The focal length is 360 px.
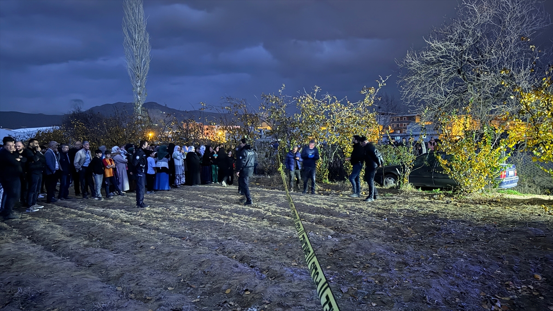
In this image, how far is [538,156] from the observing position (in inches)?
315

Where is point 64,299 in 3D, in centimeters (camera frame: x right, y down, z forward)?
(-224, 152, 377)

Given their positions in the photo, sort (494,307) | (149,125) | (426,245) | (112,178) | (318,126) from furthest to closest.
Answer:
1. (149,125)
2. (318,126)
3. (112,178)
4. (426,245)
5. (494,307)

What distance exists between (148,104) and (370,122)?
31988mm

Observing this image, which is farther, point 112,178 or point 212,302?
point 112,178

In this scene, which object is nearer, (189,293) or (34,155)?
(189,293)

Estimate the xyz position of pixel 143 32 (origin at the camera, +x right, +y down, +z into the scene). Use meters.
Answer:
(-15.15, -14.02, 40.72)

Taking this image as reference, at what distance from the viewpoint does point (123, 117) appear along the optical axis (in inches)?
916

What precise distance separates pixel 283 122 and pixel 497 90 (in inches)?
396

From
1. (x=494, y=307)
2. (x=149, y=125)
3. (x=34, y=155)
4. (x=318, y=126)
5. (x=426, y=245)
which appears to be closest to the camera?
(x=494, y=307)

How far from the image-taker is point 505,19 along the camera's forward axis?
1518 cm

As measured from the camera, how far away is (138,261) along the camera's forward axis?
196 inches

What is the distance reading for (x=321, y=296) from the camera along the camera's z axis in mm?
2010

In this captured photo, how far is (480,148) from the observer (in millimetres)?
9258

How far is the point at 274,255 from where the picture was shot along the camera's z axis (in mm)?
5168

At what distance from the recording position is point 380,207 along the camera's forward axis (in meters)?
8.46

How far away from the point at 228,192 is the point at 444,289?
861 centimetres

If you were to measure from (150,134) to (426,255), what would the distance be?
18.6 metres

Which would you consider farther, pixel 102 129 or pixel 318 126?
pixel 102 129

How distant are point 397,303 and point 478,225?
3693 millimetres

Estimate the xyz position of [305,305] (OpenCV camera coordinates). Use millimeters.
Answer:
(299, 1535, 3652)

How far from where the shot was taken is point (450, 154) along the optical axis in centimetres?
986

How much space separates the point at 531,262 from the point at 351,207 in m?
4.21
